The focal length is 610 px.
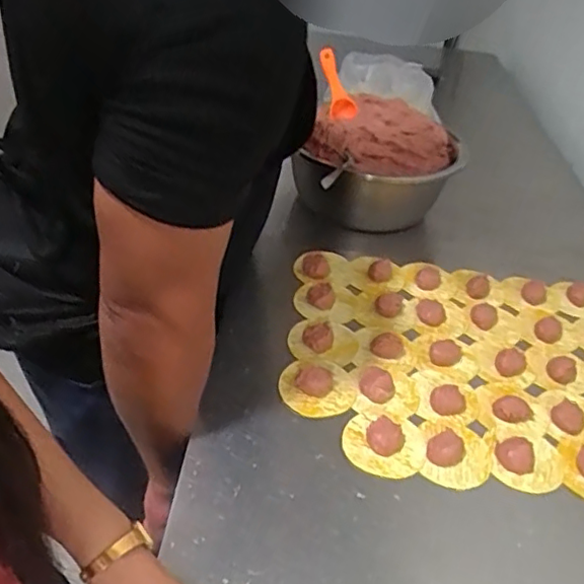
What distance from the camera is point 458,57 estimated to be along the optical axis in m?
1.774

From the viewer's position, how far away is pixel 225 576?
1.664 ft

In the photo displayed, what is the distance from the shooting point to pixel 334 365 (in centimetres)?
71.2

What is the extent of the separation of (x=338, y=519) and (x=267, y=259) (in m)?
0.427

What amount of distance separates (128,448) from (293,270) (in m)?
0.321

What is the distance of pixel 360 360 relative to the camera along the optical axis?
2.407 feet

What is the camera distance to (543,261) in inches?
37.08

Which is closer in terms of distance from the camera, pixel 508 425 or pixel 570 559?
pixel 570 559

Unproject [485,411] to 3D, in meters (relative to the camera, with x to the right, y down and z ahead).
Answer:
(0.214, 0.132, 0.681)

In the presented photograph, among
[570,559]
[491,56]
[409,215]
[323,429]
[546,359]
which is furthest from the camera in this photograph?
[491,56]

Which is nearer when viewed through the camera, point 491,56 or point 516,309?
point 516,309

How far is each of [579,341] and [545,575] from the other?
0.357m

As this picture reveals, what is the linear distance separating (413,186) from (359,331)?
23.7 cm

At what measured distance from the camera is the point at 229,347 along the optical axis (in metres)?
0.727

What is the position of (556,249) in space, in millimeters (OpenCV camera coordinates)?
(404, -64, 941)

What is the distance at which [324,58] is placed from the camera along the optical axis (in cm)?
96.5

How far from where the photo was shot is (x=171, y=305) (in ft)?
1.657

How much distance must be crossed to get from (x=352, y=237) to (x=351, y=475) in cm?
47.0

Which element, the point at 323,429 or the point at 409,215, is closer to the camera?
the point at 323,429

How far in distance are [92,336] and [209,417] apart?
162mm

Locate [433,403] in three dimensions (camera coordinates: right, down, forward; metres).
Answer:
(0.156, 0.122, 0.678)

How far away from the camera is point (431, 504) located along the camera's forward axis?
582 mm

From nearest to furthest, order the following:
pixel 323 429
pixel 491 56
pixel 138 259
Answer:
pixel 138 259
pixel 323 429
pixel 491 56
